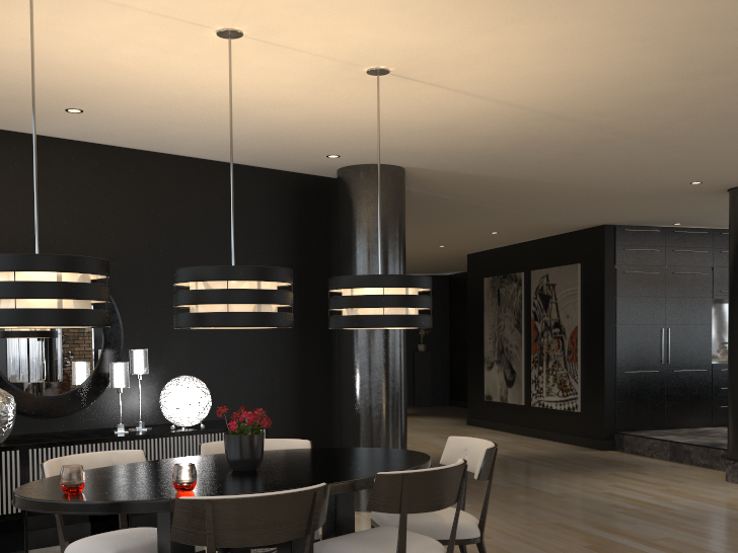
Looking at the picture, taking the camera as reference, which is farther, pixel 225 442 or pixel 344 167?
pixel 344 167

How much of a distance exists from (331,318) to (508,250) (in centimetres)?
894

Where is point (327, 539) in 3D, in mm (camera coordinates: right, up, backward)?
(-189, -1212, -4024)

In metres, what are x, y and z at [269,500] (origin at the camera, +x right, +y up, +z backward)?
(-0.36, -0.81, -3.15)

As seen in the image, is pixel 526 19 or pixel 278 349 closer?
pixel 526 19

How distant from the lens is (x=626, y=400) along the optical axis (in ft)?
35.7

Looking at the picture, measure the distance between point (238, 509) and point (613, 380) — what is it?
8.49 meters

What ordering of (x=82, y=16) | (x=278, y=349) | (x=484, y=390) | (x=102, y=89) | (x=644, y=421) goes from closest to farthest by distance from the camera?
(x=82, y=16)
(x=102, y=89)
(x=278, y=349)
(x=644, y=421)
(x=484, y=390)

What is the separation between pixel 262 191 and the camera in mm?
7158

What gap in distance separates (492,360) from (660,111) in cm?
813

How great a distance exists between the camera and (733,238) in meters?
8.46

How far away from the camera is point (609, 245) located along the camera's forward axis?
10955mm

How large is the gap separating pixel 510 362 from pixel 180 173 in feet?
24.3

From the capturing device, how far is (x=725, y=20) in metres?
4.10

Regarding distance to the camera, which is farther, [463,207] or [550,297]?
[550,297]

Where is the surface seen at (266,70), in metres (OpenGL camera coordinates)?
(-0.53, 1.04, -4.69)

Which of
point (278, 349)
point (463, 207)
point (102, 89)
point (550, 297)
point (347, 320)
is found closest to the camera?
point (347, 320)

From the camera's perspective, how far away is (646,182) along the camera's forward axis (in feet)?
26.8

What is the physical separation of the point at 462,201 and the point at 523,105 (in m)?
3.58

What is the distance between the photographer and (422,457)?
14.5ft

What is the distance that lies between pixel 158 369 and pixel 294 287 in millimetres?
1401

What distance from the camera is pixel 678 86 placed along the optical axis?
5119mm

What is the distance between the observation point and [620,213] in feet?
33.0
